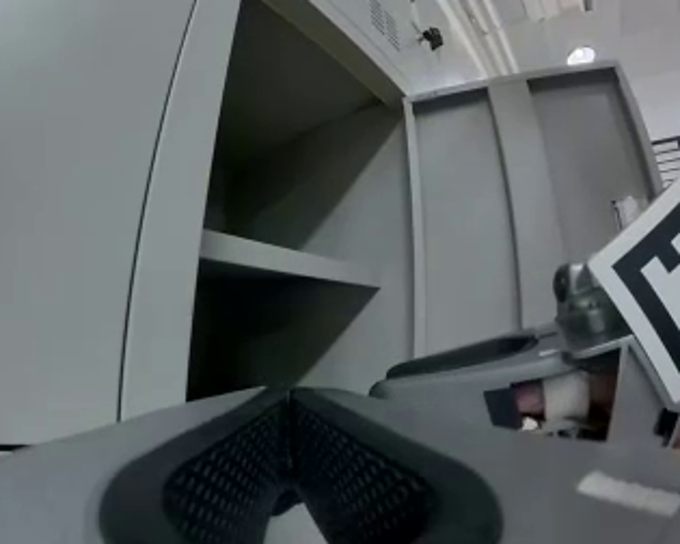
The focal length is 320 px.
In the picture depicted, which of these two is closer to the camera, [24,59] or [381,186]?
[24,59]

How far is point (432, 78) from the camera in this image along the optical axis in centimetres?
47.6

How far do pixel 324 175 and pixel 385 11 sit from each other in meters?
0.25

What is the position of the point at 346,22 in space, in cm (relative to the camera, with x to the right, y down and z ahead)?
(1.4, -25.1, 27.6)

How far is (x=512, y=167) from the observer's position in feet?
1.03

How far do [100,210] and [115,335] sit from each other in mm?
51

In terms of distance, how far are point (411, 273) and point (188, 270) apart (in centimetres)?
27.1

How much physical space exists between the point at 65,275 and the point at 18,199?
0.03 m

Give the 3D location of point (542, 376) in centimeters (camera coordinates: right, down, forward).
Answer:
(8.4, 4.4, 12.6)

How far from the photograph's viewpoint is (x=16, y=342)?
8.1cm

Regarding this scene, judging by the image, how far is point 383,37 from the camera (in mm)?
342

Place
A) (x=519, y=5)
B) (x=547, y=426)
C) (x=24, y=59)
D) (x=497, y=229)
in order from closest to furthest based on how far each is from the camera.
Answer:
(x=24, y=59), (x=547, y=426), (x=497, y=229), (x=519, y=5)

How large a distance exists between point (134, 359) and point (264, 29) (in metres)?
0.30

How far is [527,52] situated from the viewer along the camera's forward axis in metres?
3.62

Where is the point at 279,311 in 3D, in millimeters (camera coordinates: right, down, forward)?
(-91, 62, 489)

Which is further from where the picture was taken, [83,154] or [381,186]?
[381,186]

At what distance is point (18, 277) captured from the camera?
3.22 inches

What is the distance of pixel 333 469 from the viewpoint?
87 mm

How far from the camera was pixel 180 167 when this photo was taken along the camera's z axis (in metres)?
0.14

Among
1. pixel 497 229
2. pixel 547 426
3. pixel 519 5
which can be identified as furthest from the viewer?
pixel 519 5

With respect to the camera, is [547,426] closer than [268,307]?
Yes

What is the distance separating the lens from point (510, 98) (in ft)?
1.05

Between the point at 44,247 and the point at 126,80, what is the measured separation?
0.274 feet
